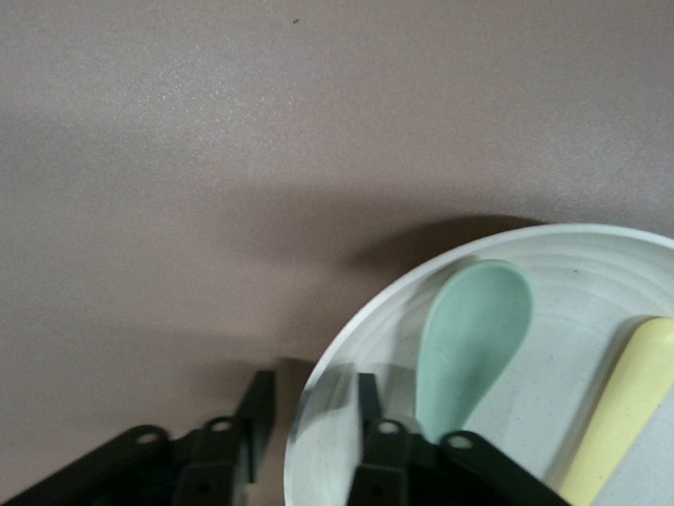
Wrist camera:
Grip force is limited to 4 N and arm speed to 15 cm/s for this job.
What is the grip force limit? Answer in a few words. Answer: 4 N
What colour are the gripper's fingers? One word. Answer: Black
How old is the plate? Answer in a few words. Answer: Can't tell from the photo
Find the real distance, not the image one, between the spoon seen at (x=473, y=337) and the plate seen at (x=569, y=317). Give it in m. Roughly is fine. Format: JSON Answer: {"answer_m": 0.04}
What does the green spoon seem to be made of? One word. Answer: Plastic
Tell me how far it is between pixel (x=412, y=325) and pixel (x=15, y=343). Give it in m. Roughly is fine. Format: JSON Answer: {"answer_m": 0.16}
